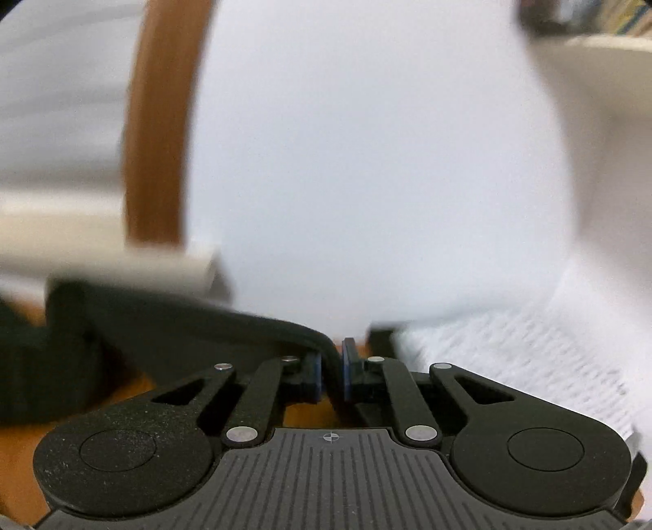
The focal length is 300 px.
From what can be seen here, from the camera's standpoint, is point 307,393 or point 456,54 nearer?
point 307,393

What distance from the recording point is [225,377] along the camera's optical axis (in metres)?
0.08

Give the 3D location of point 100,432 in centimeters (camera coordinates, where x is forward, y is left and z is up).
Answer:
(4.3, 5.0, -3.5)

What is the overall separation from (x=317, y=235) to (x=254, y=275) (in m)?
0.08

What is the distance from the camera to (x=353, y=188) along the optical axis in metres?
0.30

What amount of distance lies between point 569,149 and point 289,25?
0.36m

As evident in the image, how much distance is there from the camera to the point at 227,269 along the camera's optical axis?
0.31 m

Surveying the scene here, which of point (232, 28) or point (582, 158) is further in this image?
point (582, 158)

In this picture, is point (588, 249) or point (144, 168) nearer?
point (144, 168)

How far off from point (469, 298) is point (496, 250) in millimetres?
74

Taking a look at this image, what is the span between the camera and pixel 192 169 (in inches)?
10.11

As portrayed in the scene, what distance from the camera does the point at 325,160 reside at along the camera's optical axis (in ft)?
0.91

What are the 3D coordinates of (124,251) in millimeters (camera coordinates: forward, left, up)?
(271, 227, 17)

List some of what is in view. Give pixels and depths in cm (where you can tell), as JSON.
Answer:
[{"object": "wall", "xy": [366, 163], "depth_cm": 28.7}, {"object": "white ribbed cloth", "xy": [529, 358], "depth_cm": 31.0}, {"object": "dark cloth", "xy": [203, 330]}]

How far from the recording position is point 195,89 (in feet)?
0.72

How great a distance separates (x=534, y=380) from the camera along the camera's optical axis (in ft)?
0.92

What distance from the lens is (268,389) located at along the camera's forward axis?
72 millimetres

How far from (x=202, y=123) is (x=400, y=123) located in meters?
0.19
